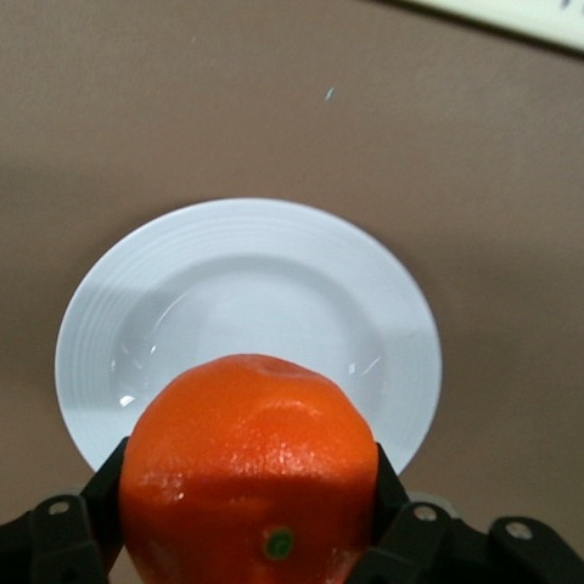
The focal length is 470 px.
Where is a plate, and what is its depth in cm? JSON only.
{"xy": [228, 276], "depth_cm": 26.7}
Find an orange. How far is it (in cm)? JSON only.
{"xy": [247, 486], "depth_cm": 10.7}
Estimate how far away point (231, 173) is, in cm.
26.2
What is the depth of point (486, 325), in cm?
29.7
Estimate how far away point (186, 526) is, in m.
0.106
